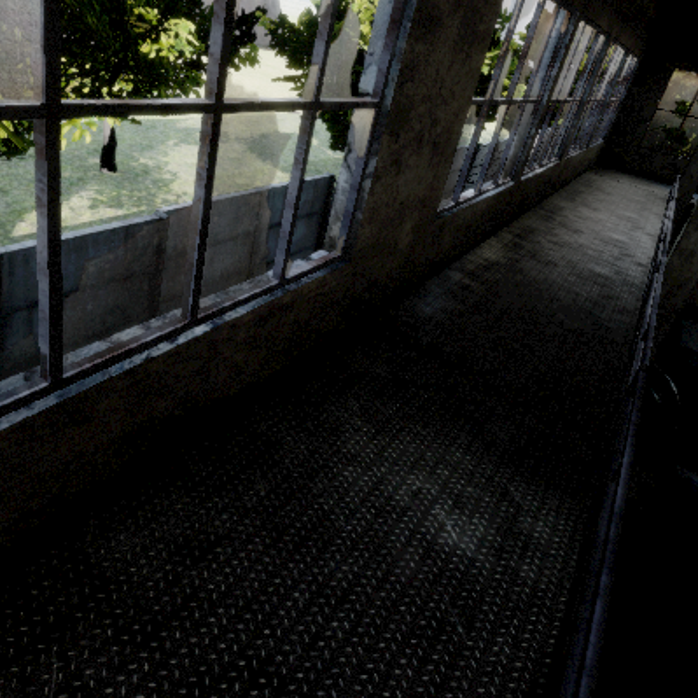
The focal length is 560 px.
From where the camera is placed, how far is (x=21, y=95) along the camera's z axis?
399 inches

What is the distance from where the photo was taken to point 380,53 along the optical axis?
4.05 m

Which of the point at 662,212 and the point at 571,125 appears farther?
the point at 662,212

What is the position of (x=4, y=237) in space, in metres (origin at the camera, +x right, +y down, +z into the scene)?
(-9.65, -3.16, 14.87)

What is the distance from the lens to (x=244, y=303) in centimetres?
376

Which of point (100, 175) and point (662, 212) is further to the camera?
point (100, 175)

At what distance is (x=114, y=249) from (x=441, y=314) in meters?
5.23

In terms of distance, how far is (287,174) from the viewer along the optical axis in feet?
87.7

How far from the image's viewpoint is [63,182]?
19243mm

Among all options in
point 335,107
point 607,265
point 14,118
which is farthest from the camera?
point 607,265

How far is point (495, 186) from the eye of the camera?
8.60 meters

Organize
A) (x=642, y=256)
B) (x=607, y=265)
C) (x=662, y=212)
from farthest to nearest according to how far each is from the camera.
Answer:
1. (x=662, y=212)
2. (x=642, y=256)
3. (x=607, y=265)

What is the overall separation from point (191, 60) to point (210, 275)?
1185 cm

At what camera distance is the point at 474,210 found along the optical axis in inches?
309

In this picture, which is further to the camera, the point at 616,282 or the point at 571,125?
the point at 571,125

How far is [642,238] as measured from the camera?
11.9 metres

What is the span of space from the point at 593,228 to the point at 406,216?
25.5 ft

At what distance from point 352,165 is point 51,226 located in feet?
9.23

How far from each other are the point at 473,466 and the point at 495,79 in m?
4.54

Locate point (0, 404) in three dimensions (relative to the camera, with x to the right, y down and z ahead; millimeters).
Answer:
(-1530, 237, 2397)

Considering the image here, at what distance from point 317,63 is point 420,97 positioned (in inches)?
61.2

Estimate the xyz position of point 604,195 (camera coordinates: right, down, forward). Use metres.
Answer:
(6.89, -4.25, 15.30)

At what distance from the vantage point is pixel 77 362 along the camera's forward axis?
2754 millimetres
